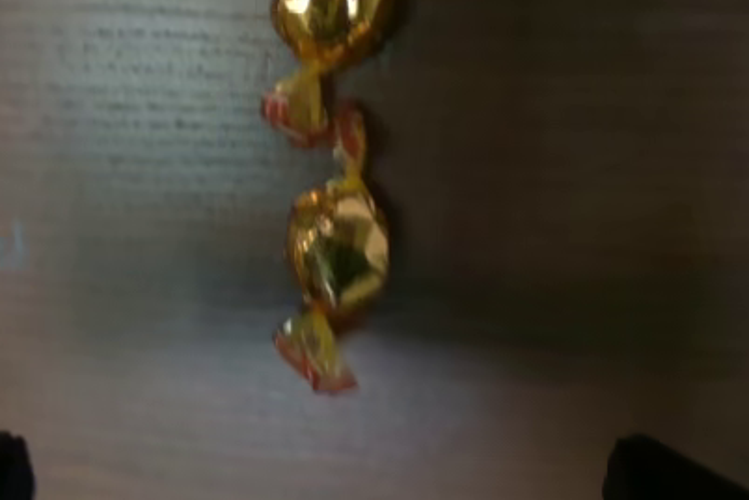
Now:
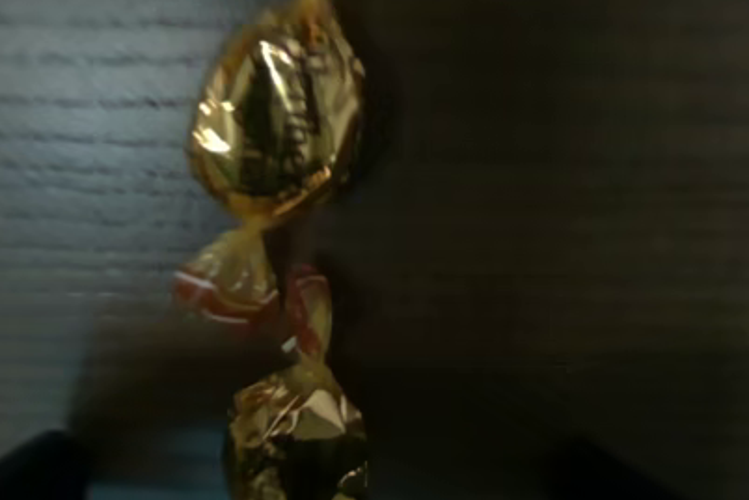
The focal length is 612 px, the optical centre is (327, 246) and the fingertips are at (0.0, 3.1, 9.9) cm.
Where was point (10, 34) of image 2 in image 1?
out of view
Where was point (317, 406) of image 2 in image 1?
[353, 203]
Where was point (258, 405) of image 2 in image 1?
[311, 205]
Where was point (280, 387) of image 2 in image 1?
[327, 188]
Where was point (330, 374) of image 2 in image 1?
[363, 184]
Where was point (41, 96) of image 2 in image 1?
out of view
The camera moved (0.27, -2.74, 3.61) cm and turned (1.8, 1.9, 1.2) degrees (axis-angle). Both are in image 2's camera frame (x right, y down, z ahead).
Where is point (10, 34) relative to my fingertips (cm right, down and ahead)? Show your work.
In image 1: out of view, so can't triangulate
Estimated depth ≈ 8.5 cm
Right of the camera = (x − centre x) × depth ÷ focal length = (10 − 327) × 8.5 ÷ 612 = -4.4 cm
Down from the camera = (y − centre y) × depth ÷ focal length = (34 − 246) × 8.5 ÷ 612 = -2.9 cm
Offset = (right, down, depth) − fingertips = (-4.4, -2.9, 8.5) − (0.0, 3.1, 9.9) = (-4.4, -6.0, -1.4) cm
Would closing now pinch that exact spot? no
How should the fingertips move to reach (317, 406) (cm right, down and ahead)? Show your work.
In image 1: (353, 203)
Lens distortion: small
With the camera's turn undone = (353, 203) rotated by (-1.8, -1.9, -1.2) degrees = (332, 222)
Disparity in y = 222 − 406 = -184 px
Pixels from centre = 222 − 246 = -24 px
Depth = (focal length × move down − pixels from centre × move ahead) ÷ disparity = (612 × (-2.74) − (-24) × 3.61) ÷ (-184) = (-1676.88 − (-86.64)) ÷ (-184) = -1590.24 ÷ (-184) = 8.6 cm
Right of the camera = (x − centre x) × depth ÷ focal length = (317 − 327) × 8.6 ÷ 612 = -0.1 cm
Down from the camera = (y − centre y) × depth ÷ focal length = (406 − 246) × 8.6 ÷ 612 = 2.2 cm
Offset = (right, down, depth) − fingertips = (-0.1, 2.2, 8.6) − (0.0, 3.1, 9.9) = (-0.1, -0.9, -1.3) cm
Would closing now pinch that exact spot? maybe
